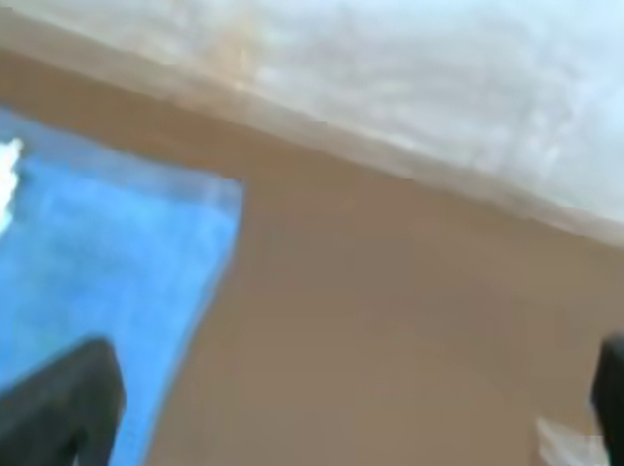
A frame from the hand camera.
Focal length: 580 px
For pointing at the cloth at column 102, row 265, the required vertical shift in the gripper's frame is down.
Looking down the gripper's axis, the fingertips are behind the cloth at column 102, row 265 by 24.4 centimeters.
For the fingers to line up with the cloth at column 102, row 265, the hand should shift 18.4 centimeters to the left.
